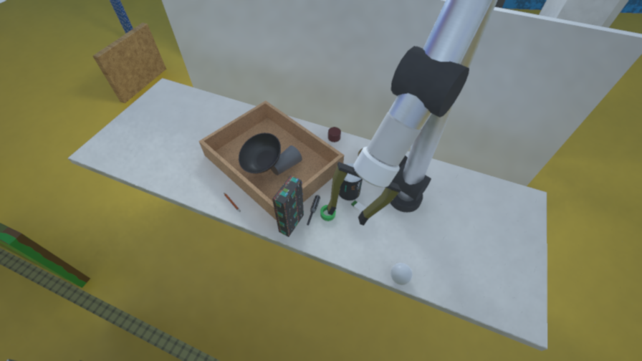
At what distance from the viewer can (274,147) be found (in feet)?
3.575

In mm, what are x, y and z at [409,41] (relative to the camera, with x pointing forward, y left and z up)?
(1057, -288, 453)

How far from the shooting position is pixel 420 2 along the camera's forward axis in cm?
96.0

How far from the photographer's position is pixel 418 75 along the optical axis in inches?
19.09

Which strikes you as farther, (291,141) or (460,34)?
(291,141)

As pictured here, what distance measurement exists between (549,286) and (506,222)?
109.6cm

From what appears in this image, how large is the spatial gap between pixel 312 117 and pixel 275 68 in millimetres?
271

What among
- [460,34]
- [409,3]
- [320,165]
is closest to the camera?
[460,34]

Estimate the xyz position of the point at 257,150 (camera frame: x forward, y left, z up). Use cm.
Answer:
(110.8, 21.6, 10.4)

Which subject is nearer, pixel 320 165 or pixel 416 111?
pixel 416 111

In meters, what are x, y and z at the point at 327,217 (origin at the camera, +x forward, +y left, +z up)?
(1.001, -0.021, -0.114)

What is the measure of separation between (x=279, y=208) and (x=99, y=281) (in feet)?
4.879

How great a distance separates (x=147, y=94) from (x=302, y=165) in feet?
2.540

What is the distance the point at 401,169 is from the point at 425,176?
7.3cm

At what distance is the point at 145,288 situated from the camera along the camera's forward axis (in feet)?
5.712

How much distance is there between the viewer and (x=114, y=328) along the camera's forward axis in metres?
1.619

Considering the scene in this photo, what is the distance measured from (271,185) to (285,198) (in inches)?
10.16

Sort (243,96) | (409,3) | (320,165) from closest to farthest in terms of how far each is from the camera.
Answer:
(409,3) → (320,165) → (243,96)

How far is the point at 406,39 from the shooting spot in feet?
3.470

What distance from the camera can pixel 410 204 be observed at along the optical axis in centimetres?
101.4

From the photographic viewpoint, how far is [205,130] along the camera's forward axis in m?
1.250

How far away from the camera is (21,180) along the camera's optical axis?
2.164m
